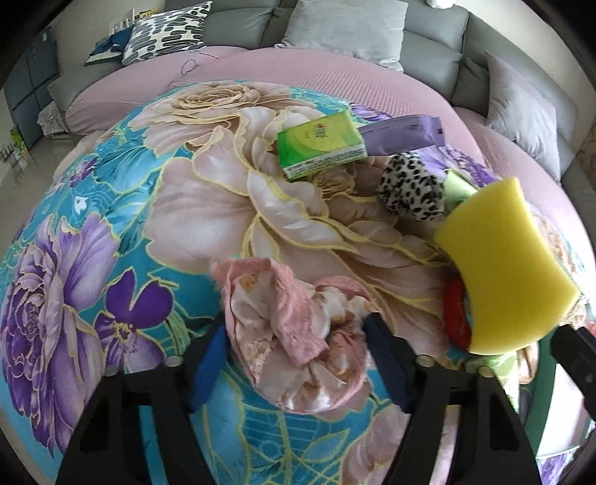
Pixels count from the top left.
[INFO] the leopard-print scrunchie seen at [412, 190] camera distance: 12.4 centimeters
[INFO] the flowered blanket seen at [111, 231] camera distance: 13.7 centimeters
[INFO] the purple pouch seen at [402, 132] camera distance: 14.7 centimeters
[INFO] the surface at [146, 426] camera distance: 8.1 centimeters
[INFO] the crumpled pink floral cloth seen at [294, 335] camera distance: 9.3 centimeters
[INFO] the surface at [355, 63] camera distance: 42.5 centimeters
